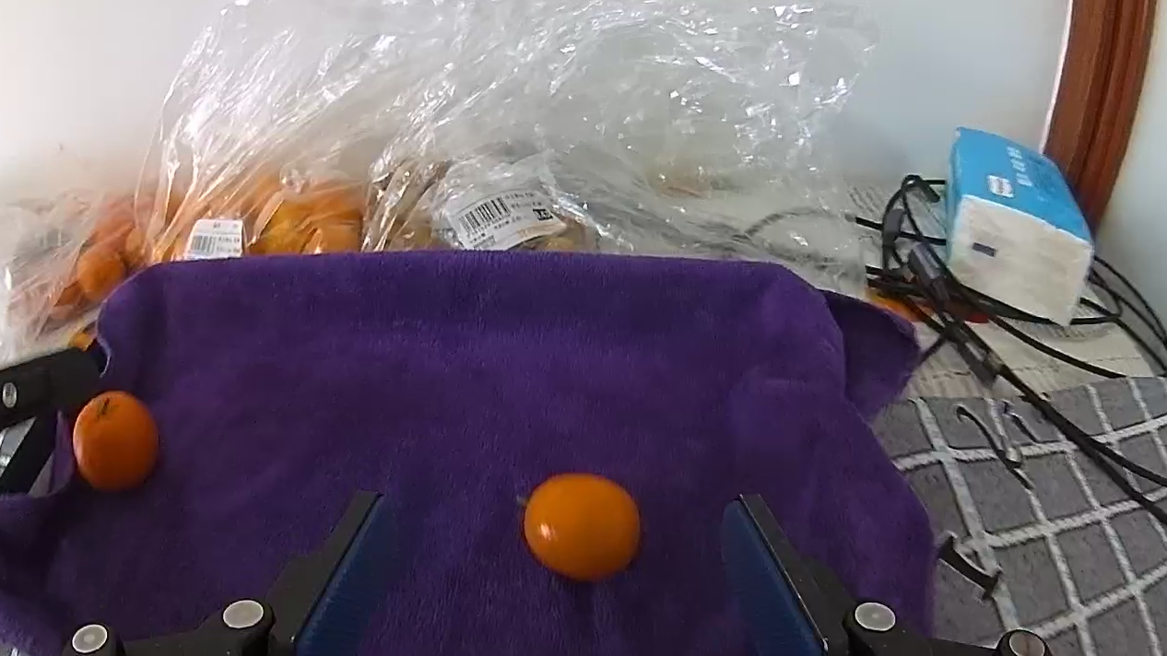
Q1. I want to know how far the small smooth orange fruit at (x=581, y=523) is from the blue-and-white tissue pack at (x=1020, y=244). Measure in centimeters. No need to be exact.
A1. 27

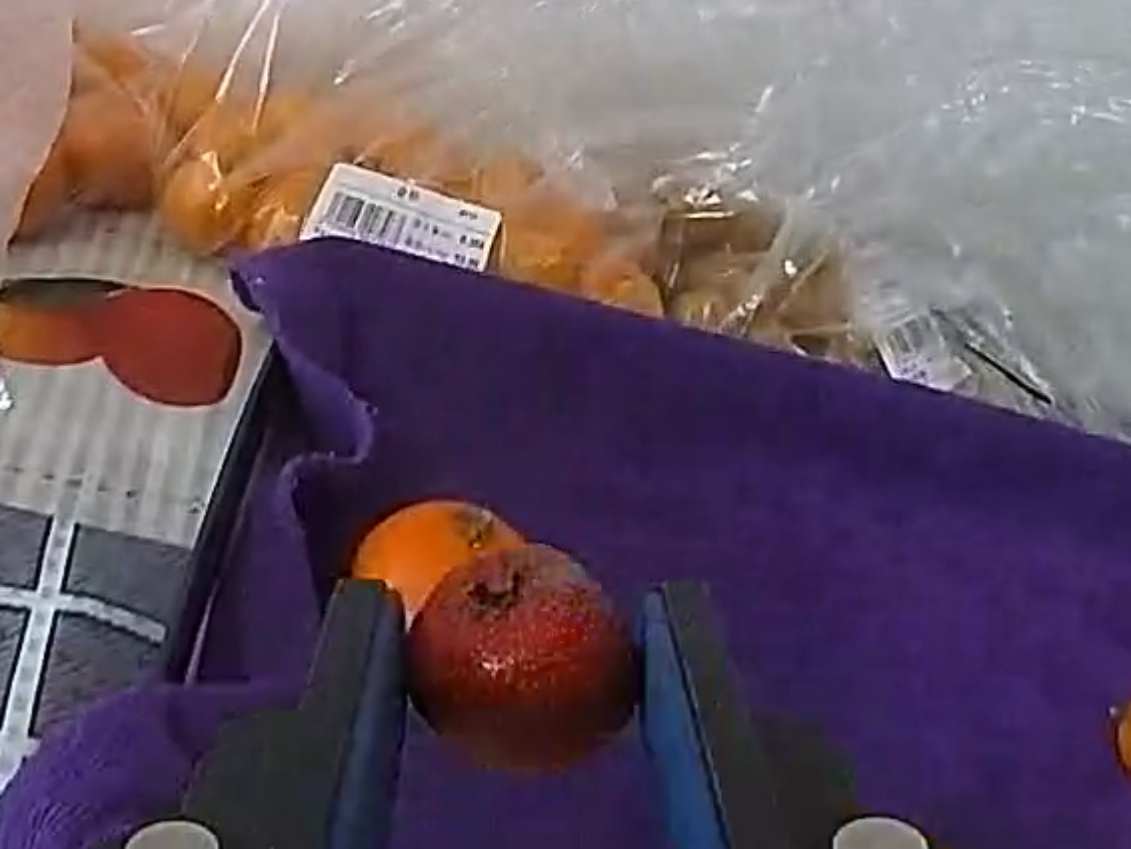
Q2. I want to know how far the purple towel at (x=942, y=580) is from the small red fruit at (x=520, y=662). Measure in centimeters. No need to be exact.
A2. 27

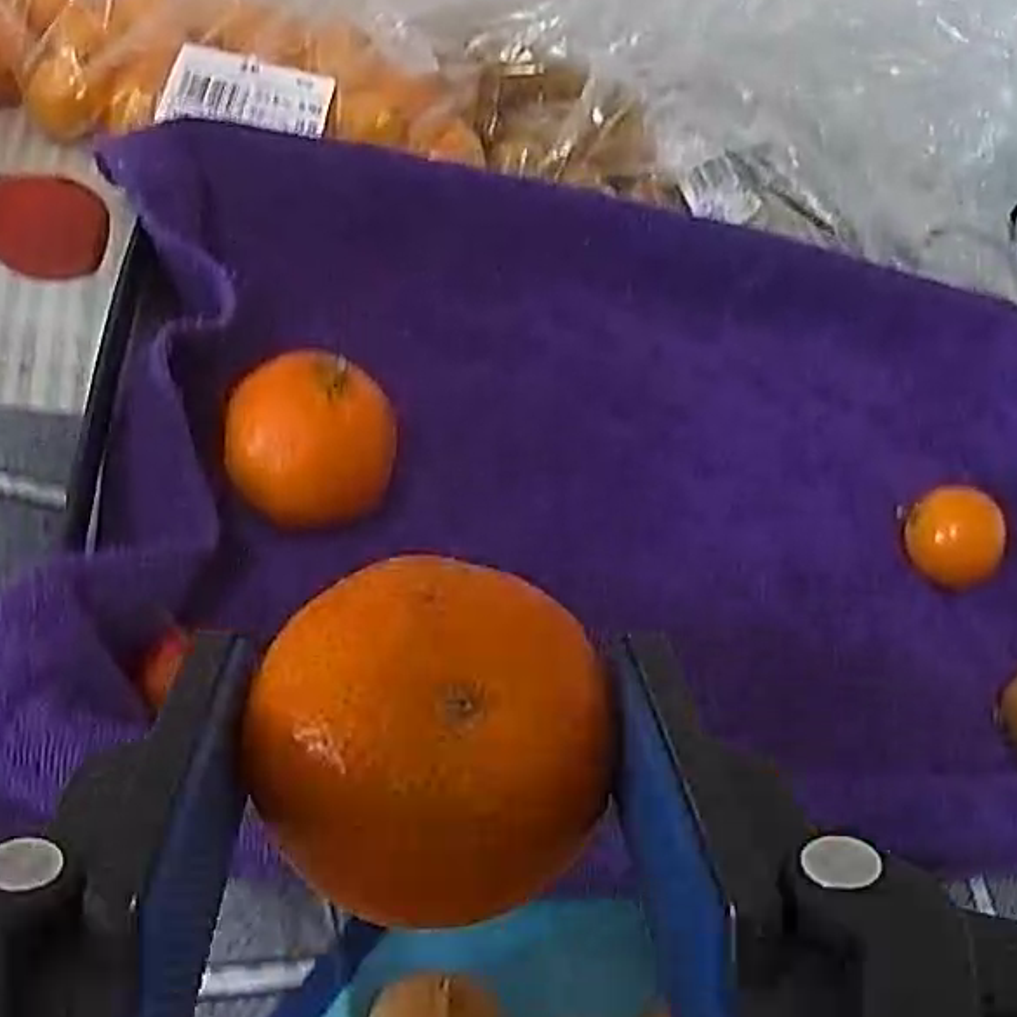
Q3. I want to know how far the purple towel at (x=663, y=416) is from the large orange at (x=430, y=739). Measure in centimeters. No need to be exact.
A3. 24

